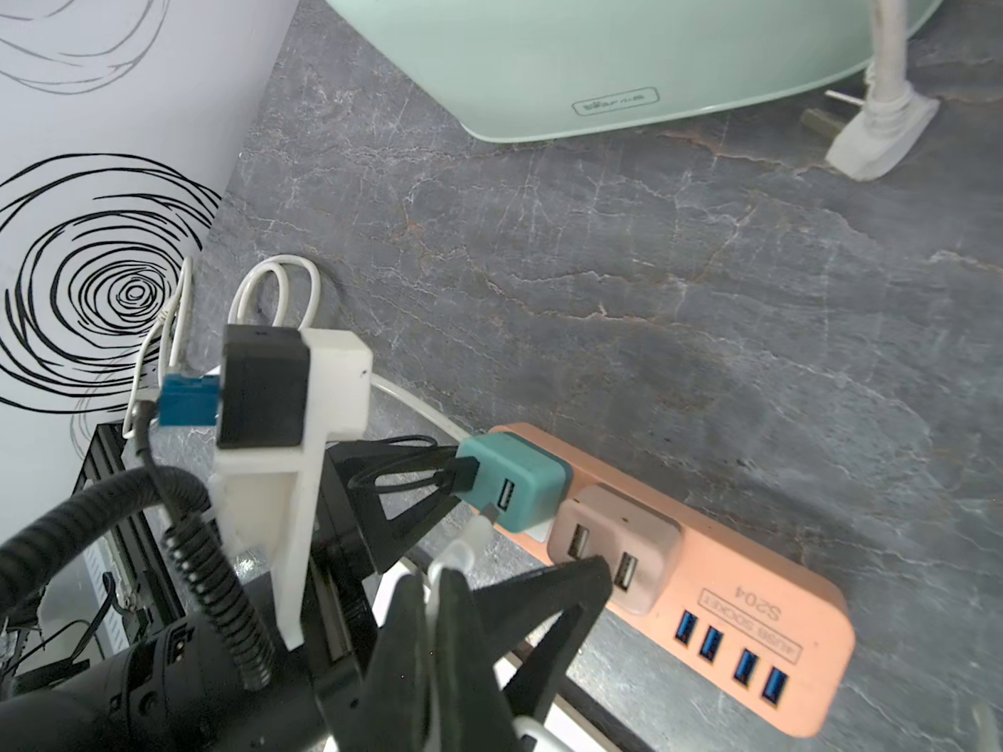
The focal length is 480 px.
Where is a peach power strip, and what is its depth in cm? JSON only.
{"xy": [743, 608], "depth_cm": 18.4}
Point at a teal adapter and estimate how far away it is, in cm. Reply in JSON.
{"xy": [521, 482], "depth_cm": 20.4}
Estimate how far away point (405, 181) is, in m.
0.360
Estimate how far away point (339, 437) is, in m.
0.156
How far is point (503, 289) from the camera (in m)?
0.298
